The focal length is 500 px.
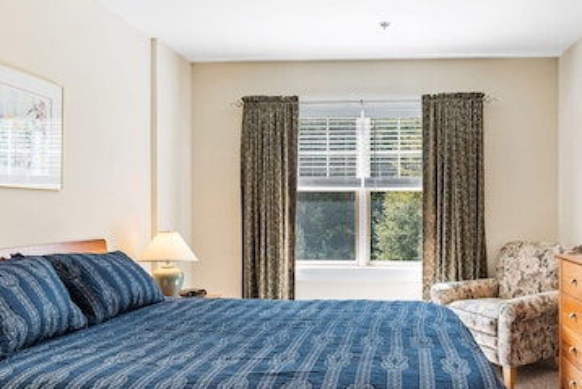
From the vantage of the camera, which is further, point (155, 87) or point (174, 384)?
point (155, 87)

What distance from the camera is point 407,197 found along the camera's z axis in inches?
180

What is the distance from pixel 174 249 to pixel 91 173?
2.51 feet

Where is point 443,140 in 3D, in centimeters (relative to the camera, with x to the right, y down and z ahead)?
(136, -48, 437)

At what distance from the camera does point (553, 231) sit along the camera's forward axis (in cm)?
426

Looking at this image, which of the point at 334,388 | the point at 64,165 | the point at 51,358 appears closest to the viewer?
the point at 334,388

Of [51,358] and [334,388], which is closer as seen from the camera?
[334,388]

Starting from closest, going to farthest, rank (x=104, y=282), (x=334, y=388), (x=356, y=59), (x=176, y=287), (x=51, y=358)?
(x=334, y=388)
(x=51, y=358)
(x=104, y=282)
(x=176, y=287)
(x=356, y=59)

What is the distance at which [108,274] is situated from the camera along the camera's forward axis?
277 centimetres

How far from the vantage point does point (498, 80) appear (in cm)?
439

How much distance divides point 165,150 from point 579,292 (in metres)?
3.38

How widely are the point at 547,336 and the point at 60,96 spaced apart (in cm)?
349

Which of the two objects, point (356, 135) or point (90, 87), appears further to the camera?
point (356, 135)

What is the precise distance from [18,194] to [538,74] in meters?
4.08

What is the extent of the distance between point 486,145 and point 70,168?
3294 mm

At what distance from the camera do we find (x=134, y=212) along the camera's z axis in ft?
13.3

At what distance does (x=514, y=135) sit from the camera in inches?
172

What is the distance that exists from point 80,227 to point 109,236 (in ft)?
1.07

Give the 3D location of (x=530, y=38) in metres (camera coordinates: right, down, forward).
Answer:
(1.94, -1.26, 3.91)

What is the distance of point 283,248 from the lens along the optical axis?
15.1ft

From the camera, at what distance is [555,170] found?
14.0 feet

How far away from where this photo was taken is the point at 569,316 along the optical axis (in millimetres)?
2821

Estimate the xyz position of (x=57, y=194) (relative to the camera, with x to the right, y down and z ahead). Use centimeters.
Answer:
(-135, 1, 320)
